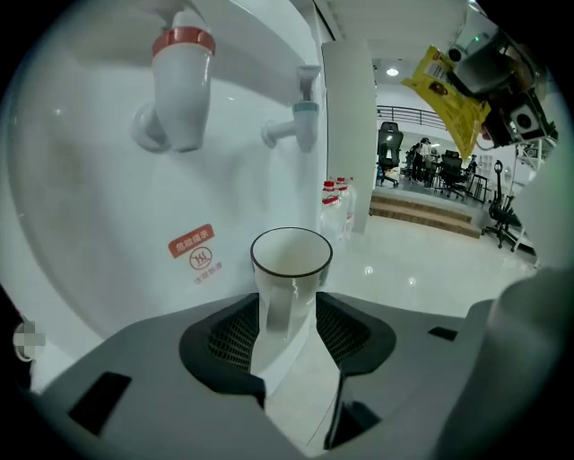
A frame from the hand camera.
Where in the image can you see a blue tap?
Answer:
(301, 122)
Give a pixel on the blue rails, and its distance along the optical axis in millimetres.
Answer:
I'd need a view that shows the blue rails, and this one doesn't.
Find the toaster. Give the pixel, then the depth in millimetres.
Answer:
I'd need a view that shows the toaster, and this one doesn't.
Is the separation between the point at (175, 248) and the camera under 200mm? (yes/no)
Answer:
yes
